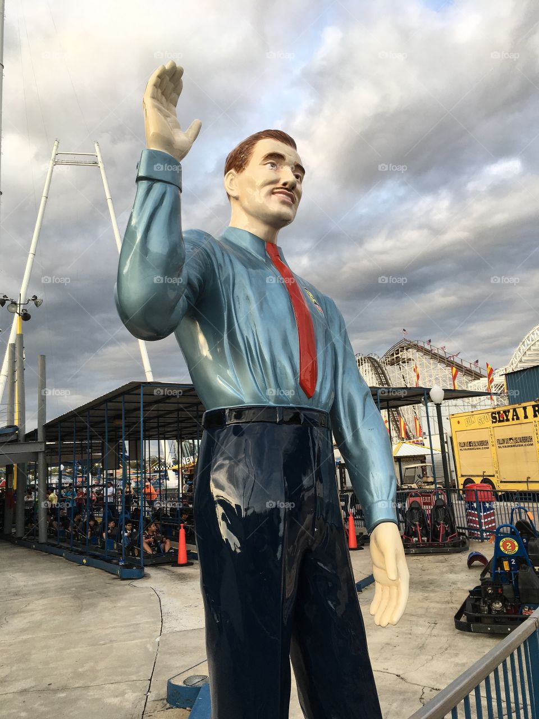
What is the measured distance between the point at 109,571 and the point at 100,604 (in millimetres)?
2503

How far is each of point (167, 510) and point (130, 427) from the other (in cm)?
297

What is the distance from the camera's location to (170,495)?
25.9 m

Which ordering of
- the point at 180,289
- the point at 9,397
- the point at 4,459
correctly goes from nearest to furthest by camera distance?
the point at 180,289, the point at 4,459, the point at 9,397

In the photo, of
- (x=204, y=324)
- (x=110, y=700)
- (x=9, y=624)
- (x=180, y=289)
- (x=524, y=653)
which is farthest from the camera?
(x=9, y=624)

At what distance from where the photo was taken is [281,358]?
160 cm

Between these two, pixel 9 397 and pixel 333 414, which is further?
pixel 9 397

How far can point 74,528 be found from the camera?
538 inches

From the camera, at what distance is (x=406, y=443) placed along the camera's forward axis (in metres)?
20.5

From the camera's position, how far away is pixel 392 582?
5.59 feet

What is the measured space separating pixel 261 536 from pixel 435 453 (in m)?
25.5

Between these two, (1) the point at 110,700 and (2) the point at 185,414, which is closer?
(1) the point at 110,700

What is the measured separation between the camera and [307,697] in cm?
155

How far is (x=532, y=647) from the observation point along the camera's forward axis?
233 centimetres

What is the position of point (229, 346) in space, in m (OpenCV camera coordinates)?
(-0.12, -0.04, 1.60)

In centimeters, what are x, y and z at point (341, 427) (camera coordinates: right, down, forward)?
(26, 24, 187)

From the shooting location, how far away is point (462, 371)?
115 ft

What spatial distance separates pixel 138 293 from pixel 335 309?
3.20ft

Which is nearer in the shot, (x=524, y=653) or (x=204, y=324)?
(x=204, y=324)

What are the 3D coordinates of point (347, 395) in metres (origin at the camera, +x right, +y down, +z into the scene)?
(0.28, 0.13, 1.90)

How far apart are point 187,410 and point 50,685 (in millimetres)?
8121

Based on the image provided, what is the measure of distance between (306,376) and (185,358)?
1.27ft

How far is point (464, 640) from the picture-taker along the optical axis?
5219 millimetres
